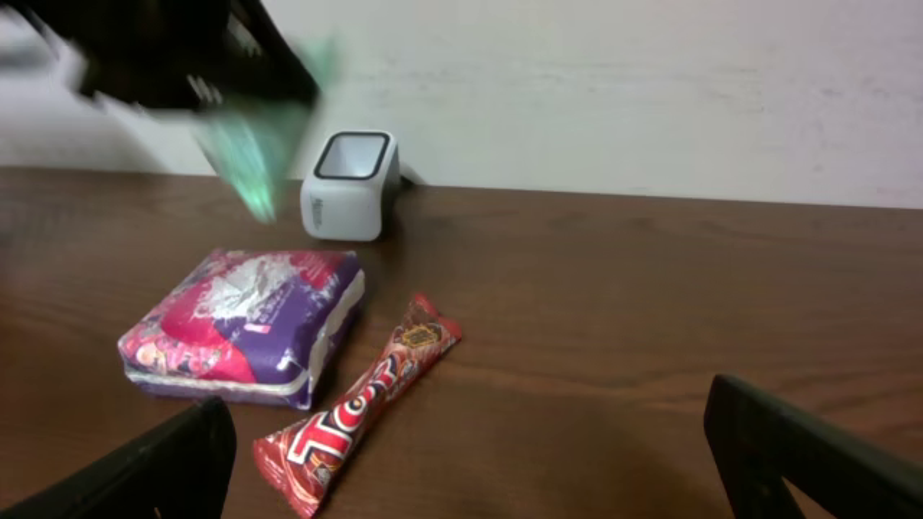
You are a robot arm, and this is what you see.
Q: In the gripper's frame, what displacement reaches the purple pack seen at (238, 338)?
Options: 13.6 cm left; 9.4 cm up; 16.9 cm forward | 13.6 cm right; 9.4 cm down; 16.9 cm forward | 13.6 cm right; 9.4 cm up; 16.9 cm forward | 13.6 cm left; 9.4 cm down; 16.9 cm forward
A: 13.6 cm left; 9.4 cm down; 16.9 cm forward
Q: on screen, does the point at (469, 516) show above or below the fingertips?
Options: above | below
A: below
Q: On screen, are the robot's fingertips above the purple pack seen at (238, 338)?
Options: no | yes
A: no
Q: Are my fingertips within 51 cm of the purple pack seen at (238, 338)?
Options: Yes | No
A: Yes
